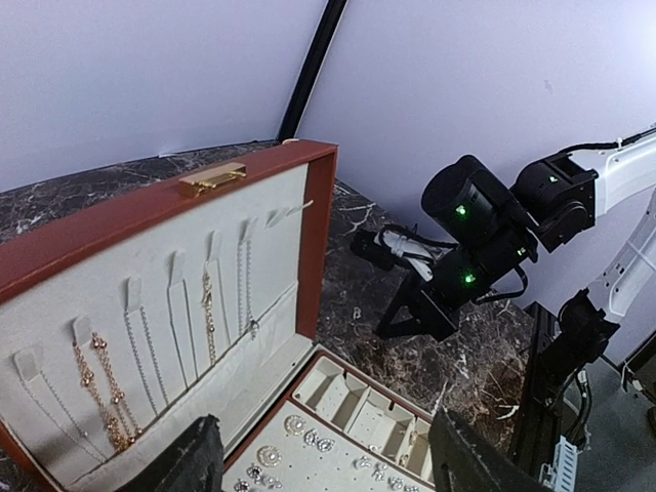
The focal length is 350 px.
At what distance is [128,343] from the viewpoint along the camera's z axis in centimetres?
13.1

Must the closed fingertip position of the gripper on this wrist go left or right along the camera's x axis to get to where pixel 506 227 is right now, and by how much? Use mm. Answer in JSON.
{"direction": "right", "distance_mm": 175}

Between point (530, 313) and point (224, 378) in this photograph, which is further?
point (530, 313)

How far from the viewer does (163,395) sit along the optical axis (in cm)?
16.2

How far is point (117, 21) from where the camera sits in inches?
15.02

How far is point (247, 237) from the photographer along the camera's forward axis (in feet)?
0.635

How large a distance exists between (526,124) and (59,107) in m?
0.804

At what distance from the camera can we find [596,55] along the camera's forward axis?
44.2 cm

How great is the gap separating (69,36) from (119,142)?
0.709 feet

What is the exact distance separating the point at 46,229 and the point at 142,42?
507 mm

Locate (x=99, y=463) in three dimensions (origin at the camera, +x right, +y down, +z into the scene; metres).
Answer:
(-0.105, 0.104, 0.123)

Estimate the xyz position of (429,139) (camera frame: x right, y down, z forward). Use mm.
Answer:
(235, -228, 699)

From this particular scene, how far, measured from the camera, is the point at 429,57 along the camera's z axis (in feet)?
2.098

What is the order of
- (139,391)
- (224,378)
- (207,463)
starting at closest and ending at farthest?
(207,463)
(139,391)
(224,378)

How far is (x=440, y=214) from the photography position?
0.294 m

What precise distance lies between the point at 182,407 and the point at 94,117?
493mm

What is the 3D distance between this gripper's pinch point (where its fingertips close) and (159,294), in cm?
9.5

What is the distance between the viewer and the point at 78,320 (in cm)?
10.5

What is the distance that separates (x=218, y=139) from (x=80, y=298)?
679 mm

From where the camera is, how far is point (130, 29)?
1.338 feet

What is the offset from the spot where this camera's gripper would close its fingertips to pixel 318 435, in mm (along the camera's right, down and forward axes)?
(-3, 81, 137)

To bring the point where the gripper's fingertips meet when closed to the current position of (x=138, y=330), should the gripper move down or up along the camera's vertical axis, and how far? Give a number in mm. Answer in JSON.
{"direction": "up", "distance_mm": 18}

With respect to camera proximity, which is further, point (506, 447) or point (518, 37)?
point (518, 37)

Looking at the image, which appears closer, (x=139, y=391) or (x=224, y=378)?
(x=139, y=391)

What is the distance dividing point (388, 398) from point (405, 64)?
671 mm

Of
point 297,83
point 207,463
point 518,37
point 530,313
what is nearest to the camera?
point 207,463

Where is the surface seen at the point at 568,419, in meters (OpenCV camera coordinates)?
(0.382, 0.264, 0.400)
